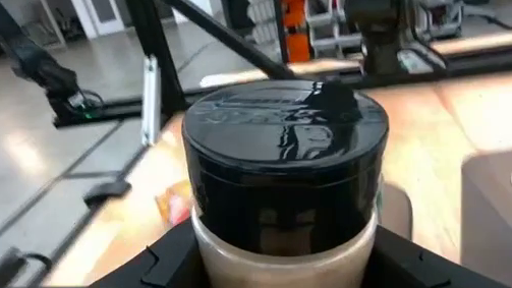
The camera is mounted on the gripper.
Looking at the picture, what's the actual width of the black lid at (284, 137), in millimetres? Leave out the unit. 39
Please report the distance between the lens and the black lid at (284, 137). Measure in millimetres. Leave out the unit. 66
